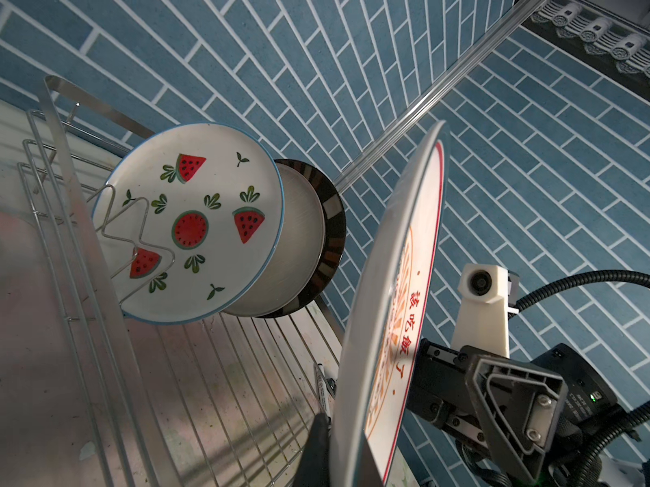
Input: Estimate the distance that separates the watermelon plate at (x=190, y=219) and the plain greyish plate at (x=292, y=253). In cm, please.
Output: I get 12 cm.
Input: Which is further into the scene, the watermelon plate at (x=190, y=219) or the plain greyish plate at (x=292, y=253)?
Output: The plain greyish plate is the farther one.
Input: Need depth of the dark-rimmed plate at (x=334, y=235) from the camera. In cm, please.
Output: Close to 37 cm.
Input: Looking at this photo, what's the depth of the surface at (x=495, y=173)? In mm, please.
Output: Around 677 mm.
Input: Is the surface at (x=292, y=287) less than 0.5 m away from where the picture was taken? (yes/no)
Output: yes
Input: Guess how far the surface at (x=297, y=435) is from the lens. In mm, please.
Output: I'd estimate 360 mm.
